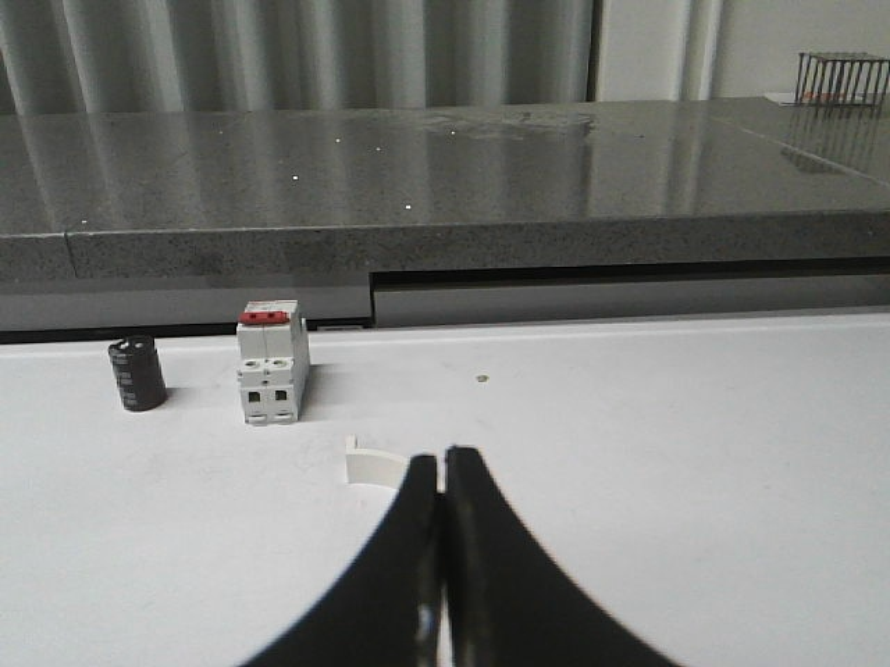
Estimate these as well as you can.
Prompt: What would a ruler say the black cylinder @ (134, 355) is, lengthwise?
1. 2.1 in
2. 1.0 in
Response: 1. 2.1 in

